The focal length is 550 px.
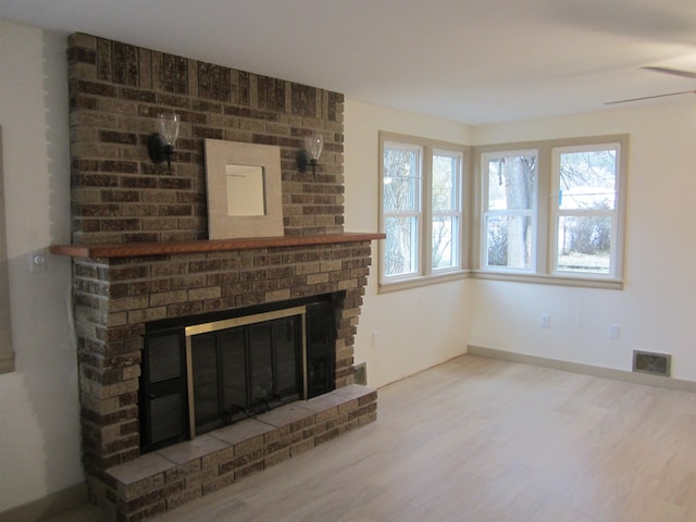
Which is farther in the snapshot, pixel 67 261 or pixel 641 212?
pixel 641 212

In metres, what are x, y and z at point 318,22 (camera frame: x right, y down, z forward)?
(-0.14, -1.11, 2.56)

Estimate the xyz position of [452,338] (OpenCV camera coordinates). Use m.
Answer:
(1.10, 0.81, 5.76)

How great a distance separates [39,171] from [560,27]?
2630 millimetres

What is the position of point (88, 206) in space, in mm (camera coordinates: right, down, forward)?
(-1293, -274, 2746)

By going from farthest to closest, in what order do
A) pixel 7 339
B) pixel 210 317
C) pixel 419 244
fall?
pixel 419 244
pixel 210 317
pixel 7 339

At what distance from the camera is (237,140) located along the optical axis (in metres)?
3.40

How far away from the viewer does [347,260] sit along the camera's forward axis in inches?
155

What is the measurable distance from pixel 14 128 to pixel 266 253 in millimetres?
1431

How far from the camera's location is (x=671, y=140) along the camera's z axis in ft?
15.2

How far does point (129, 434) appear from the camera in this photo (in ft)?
9.47

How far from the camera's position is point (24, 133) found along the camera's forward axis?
2660mm

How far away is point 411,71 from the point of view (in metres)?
3.47

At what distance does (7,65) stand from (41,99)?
0.20 m

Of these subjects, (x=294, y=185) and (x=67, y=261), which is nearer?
(x=67, y=261)

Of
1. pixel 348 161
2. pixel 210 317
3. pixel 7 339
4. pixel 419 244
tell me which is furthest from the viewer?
pixel 419 244

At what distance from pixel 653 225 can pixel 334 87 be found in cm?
301

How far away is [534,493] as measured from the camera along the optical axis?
3.00 metres

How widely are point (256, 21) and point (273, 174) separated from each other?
3.86 feet

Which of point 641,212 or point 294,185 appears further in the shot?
point 641,212

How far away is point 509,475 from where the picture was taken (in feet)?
10.5

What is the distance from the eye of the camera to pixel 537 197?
17.7 feet

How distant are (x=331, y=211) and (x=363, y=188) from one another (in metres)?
0.54
